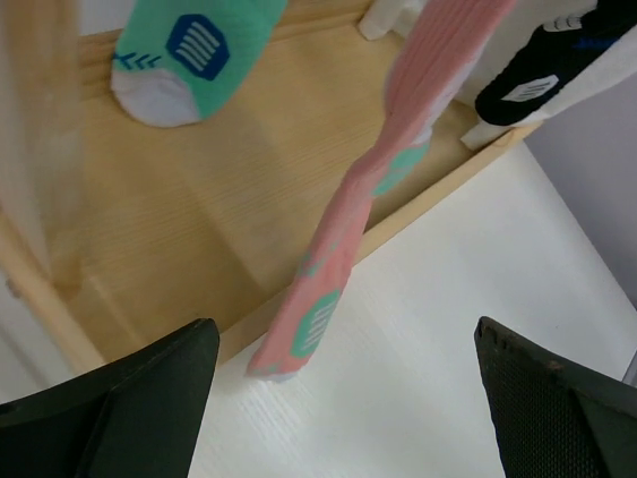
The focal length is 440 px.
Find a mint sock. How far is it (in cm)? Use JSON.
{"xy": [186, 53], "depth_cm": 33.4}
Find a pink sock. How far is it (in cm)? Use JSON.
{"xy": [328, 263], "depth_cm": 23.0}
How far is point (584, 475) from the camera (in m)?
0.081
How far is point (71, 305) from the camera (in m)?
0.287
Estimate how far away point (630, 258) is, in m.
0.638
